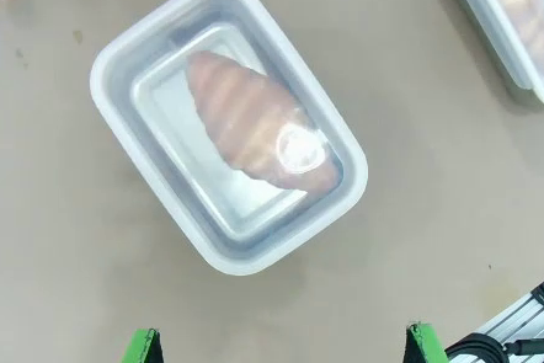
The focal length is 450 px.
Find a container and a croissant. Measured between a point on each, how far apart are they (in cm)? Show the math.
Container: pixel (204, 91), depth ≈ 34.9 cm
Croissant: pixel (257, 124), depth ≈ 34.8 cm
Offset in the image plane ≈ 5.1 cm
Depth offset = 34.9 - 34.8 = 0.1 cm
Distance = sqrt(offset in the image plane^2 + depth offset^2) = sqrt(5.1^2 + 0.1^2) = 5.1 cm
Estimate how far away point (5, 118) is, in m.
0.342
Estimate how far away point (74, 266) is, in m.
0.364
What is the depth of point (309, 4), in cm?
34.4
